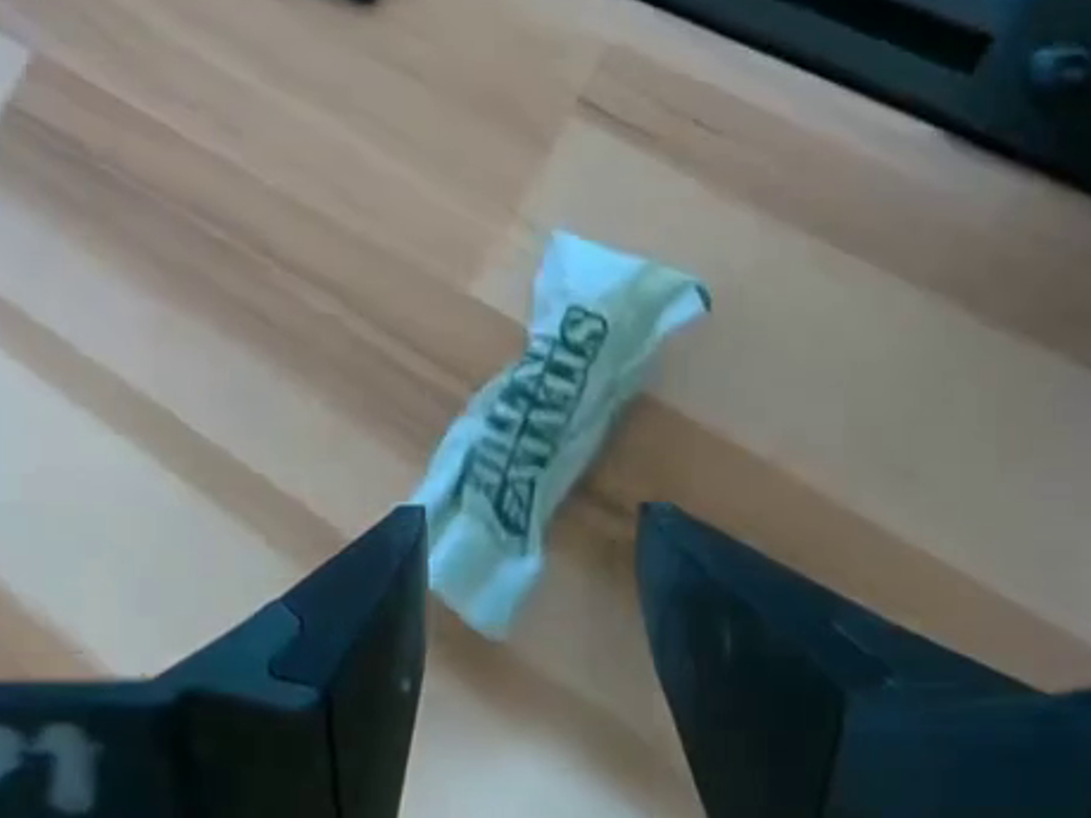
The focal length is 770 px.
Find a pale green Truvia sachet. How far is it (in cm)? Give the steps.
Pixel: (614, 300)
Edge pixels: (434, 589), (638, 259)
Size in the image = sqrt((638 - 434)^2 + (589 - 259)^2) = 388 px
Real size ≈ 5.6 cm
Distance from the camera = focal length * real size / size in the image = 770 * 5.6 / 388 = 11.1 cm
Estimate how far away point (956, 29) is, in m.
0.104
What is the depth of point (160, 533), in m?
0.128
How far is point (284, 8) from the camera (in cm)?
13.0
